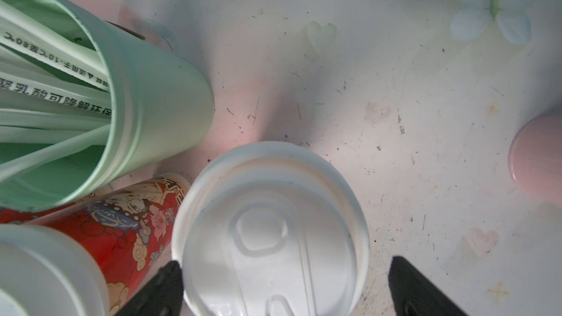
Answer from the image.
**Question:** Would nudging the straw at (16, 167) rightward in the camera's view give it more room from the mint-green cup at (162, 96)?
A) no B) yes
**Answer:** A

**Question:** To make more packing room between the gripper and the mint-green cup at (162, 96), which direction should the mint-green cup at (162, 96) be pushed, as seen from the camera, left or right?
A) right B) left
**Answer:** B

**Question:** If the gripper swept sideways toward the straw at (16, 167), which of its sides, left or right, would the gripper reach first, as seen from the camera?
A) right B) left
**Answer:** A

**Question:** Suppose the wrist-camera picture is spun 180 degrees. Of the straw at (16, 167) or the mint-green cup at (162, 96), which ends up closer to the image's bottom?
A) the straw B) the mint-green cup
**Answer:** B

